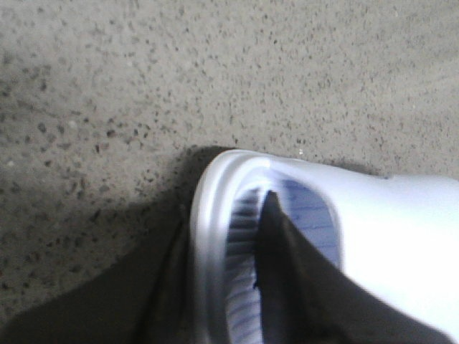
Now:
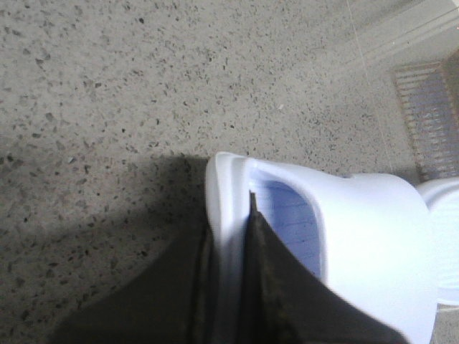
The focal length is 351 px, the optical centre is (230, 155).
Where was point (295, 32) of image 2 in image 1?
out of view
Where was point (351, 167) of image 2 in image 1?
out of view
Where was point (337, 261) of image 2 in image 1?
out of view
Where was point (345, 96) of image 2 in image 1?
out of view
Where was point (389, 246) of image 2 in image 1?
out of view
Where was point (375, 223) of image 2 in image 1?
out of view
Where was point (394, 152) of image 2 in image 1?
out of view
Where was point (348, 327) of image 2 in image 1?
on the gripper
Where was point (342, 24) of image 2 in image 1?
out of view
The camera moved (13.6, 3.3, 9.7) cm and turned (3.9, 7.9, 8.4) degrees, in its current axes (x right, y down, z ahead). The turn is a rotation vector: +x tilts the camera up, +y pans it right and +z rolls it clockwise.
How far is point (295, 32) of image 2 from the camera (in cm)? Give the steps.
In image 1: out of view, so can't triangulate
Depth ≈ 28.2 cm
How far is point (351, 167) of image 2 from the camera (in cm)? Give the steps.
In image 1: out of view, so can't triangulate
Depth ≈ 28.6 cm
